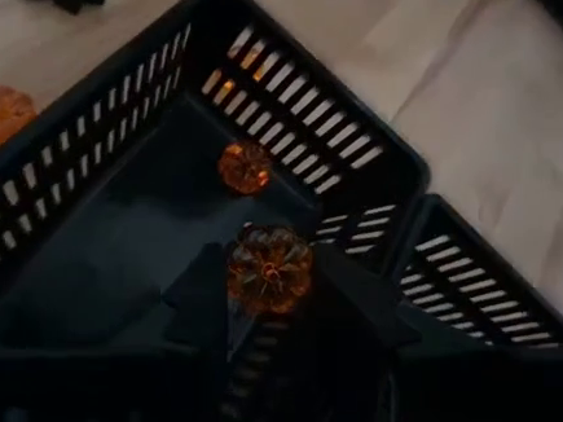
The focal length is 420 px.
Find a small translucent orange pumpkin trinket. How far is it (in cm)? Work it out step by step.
Position in the image: (242, 162)
Edges: (243, 143), (243, 194)
Size in the image = 194 - 143 = 51 px
Actual size ≈ 2.3 cm
Distance from the camera = focal length * actual size / size in the image = 420 * 2.3 / 51 = 18.9 cm
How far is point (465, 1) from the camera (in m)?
0.328
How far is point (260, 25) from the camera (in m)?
0.157
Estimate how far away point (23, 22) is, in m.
0.175
